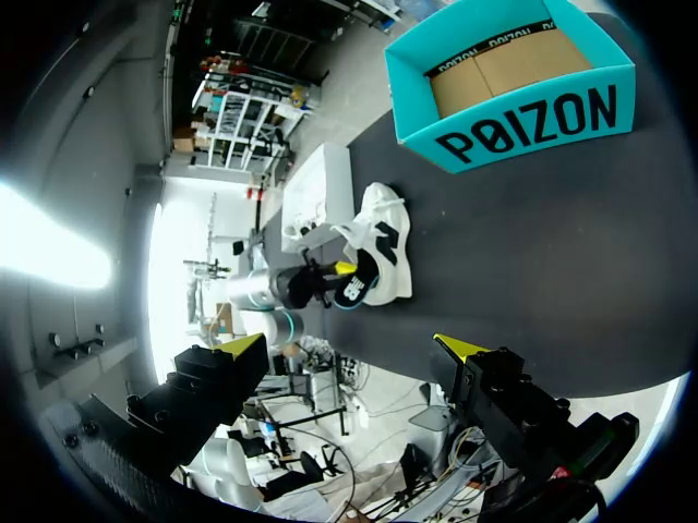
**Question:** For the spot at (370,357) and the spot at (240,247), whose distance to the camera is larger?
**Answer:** spot at (240,247)

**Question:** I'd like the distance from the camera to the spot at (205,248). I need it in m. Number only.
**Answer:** 3.99

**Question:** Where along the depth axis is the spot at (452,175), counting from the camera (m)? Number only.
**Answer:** 0.41

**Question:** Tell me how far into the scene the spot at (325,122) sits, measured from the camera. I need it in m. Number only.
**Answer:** 2.68

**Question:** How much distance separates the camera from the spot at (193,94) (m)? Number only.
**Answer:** 2.98

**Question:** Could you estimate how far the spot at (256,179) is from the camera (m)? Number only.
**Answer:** 4.62

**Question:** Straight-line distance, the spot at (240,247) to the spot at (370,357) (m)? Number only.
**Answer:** 3.15

